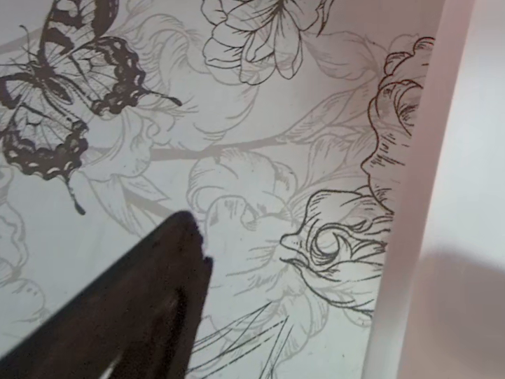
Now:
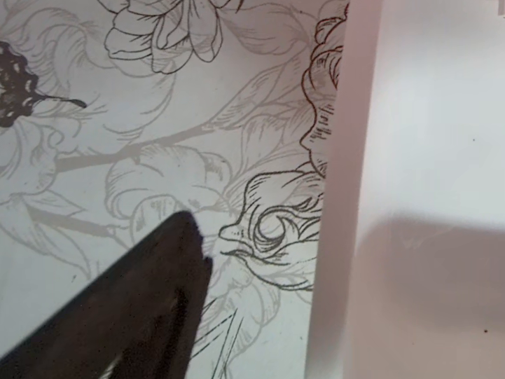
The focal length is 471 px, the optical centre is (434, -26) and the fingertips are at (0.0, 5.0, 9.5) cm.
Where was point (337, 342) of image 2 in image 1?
[390, 361]
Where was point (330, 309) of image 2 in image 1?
[389, 326]
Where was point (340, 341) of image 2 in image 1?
[392, 360]
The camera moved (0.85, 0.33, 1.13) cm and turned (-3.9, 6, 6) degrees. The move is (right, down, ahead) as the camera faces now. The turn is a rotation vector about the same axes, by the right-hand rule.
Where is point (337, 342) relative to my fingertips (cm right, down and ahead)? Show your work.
In image 1: (390, 361)
Lens distortion: small
Corrected for the turn = (390, 361) rotated by (3.9, -6, -6) degrees = (381, 319)
Disparity in x = 381 - 337 = 44 px
Pixels from centre = 381 - 434 = -53 px
Depth = (focal length * move right - pixels from centre * move ahead) / disparity = (471 * 0.85 - (-53) * 1.13) / 44 = (400.35 - (-59.89)) / 44 = 460.24 / 44 = 10.5 cm
Right of the camera ~ -2.1 cm
Down from the camera ~ 7.7 cm
From the fingertips = (right, down, depth) - fingertips = (-2.1, 7.7, 10.5) - (0.0, 5.0, 9.5) = (-2.1, 2.7, 1.0) cm
Between the fingers? no
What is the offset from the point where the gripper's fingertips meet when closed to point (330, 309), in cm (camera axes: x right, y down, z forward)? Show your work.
In image 1: (389, 326)
Lens distortion: small
Corrected for the turn = (389, 326) rotated by (3.9, -6, -6) degrees = (376, 287)
Disparity in x = 376 - 330 = 46 px
Pixels from centre = 376 - 434 = -58 px
Depth = (focal length * move right - pixels from centre * move ahead) / disparity = (471 * 0.85 - (-58) * 1.13) / 46 = (400.35 - (-65.54)) / 46 = 465.89 / 46 = 10.1 cm
Right of the camera ~ -2.2 cm
Down from the camera ~ 6.7 cm
From the fingertips = (right, down, depth) - fingertips = (-2.2, 6.7, 10.1) - (0.0, 5.0, 9.5) = (-2.2, 1.7, 0.6) cm
Between the fingers? maybe
